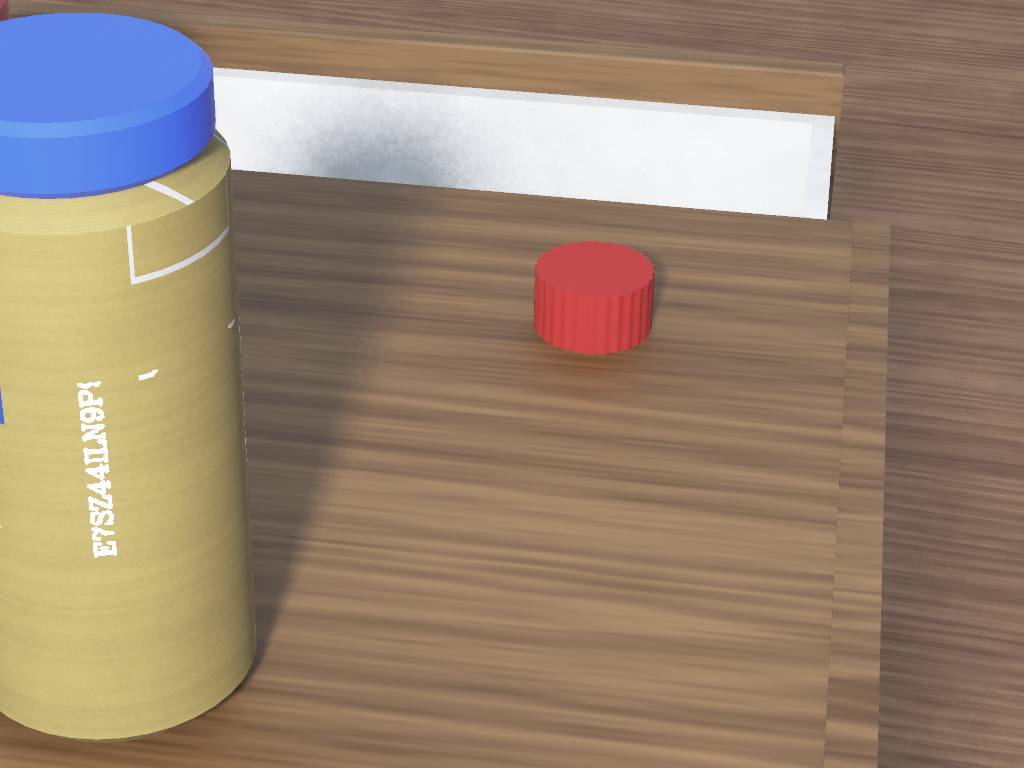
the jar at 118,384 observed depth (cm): 42.1
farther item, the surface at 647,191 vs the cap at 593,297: surface at 647,191
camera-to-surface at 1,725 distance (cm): 47.5
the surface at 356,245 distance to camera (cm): 66.6
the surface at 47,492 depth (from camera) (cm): 43.1
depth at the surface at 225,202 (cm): 42.6
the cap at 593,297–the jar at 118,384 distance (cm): 20.9
